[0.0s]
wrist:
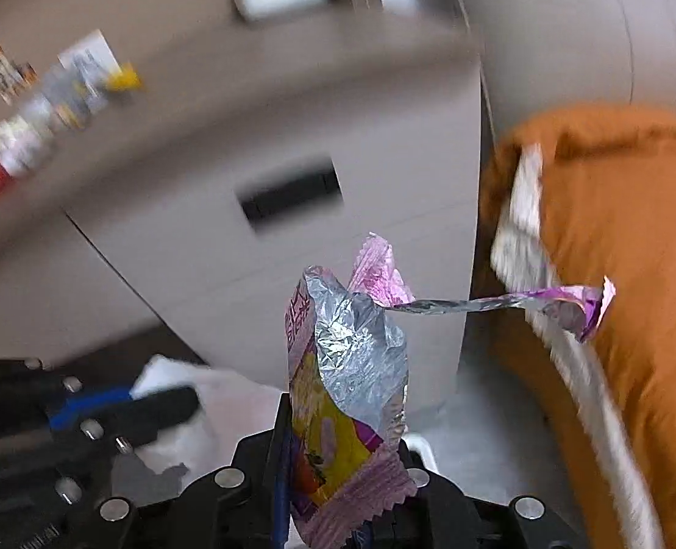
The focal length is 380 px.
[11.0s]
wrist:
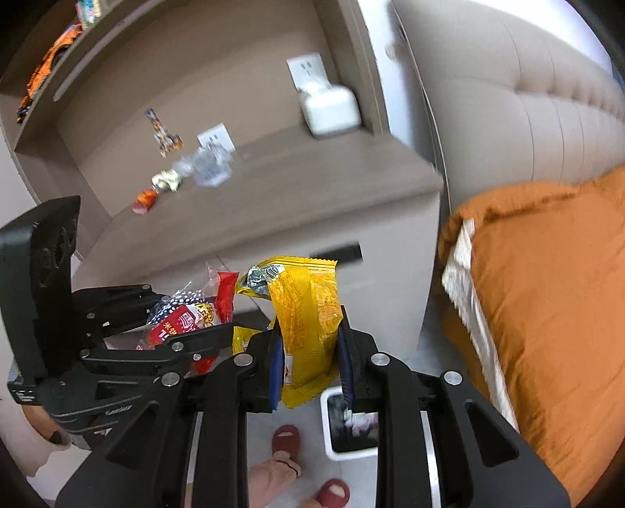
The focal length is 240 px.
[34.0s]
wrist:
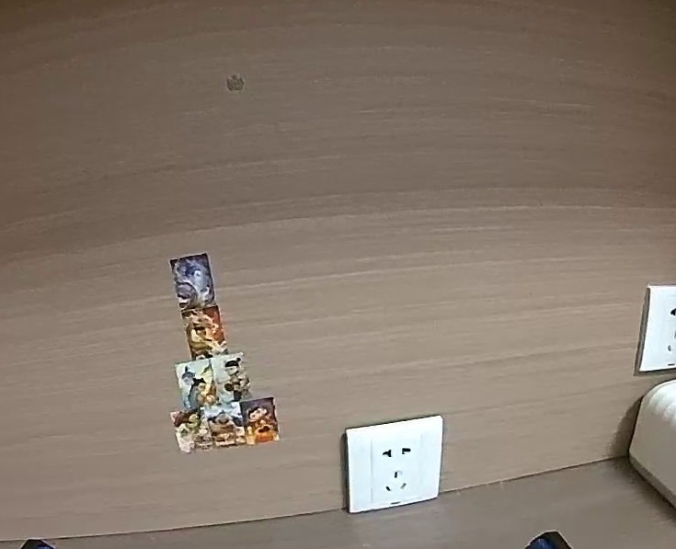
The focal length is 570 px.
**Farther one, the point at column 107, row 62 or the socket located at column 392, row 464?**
socket located at column 392, row 464

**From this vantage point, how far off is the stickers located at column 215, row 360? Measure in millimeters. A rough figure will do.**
422

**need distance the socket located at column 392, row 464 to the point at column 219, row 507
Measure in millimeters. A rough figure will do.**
156

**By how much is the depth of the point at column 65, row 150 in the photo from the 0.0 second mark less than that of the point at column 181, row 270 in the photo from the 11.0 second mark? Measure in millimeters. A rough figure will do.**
112

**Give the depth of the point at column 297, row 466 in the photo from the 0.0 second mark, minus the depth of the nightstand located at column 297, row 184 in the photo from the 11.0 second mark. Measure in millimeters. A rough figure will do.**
-259

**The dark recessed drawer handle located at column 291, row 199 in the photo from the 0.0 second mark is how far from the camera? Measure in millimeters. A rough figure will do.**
247

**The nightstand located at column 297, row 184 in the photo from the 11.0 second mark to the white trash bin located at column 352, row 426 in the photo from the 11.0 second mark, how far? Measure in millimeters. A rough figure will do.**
776

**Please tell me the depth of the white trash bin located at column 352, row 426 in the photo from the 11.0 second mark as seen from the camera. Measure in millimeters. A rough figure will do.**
667

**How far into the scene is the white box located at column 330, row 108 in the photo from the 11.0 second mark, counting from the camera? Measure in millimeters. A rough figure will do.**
400

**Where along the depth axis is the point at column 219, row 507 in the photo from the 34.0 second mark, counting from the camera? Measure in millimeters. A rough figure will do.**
454

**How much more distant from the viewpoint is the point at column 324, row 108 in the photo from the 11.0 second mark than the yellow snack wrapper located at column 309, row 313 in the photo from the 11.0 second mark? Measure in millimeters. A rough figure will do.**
294

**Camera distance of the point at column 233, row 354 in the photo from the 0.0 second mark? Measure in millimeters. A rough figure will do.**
358

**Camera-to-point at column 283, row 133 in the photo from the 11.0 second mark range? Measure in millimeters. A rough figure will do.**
558

